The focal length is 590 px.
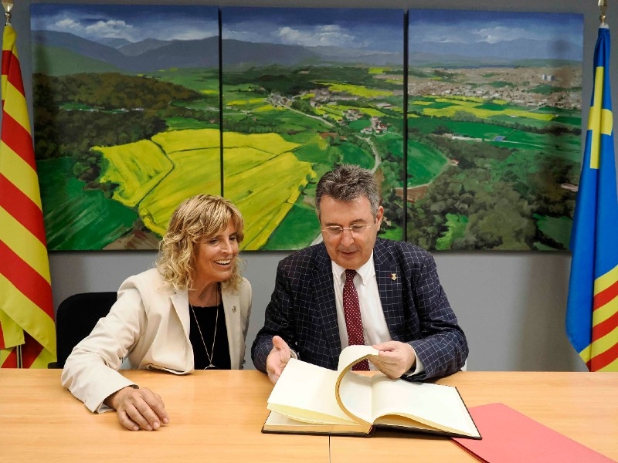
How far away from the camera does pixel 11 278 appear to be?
2.84 m

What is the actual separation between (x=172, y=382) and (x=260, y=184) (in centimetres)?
146

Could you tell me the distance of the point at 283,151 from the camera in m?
3.09

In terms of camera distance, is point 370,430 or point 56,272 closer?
point 370,430

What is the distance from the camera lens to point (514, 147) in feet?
10.3

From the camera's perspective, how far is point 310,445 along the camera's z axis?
1.36m

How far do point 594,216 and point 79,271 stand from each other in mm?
2677

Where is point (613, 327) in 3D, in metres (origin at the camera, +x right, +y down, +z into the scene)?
(1.52, 0.48, 2.95)

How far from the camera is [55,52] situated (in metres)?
3.01

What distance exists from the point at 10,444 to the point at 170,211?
6.02 feet

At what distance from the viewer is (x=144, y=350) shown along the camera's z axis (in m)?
2.03

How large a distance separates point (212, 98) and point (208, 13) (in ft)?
1.42

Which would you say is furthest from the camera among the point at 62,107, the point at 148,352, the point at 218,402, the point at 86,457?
the point at 62,107

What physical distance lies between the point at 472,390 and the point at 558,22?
7.31 feet

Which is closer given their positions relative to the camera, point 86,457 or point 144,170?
point 86,457

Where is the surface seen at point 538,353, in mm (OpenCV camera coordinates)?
(1257, 668, 3246)

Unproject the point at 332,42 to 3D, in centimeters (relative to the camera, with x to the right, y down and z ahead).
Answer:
(12, -98, 306)

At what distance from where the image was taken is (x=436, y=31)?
3.08 metres

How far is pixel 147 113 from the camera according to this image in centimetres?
305

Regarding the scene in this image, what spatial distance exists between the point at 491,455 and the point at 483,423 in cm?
18

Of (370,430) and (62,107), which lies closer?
(370,430)

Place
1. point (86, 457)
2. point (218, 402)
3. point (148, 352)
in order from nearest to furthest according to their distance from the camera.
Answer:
1. point (86, 457)
2. point (218, 402)
3. point (148, 352)

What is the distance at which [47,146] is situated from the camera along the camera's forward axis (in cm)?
304
